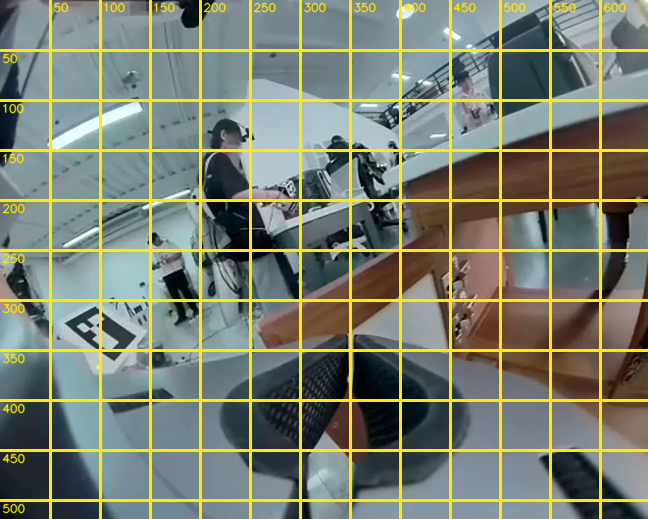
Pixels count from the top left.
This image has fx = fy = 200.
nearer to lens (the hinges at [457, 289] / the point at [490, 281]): The hinges at [457, 289]
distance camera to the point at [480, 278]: 35 cm
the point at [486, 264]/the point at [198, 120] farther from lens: The point at [198, 120]
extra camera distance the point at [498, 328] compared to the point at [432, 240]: 5 cm
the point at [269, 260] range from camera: 115 cm
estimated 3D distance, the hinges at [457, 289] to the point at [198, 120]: 377 cm
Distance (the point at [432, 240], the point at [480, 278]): 22 cm
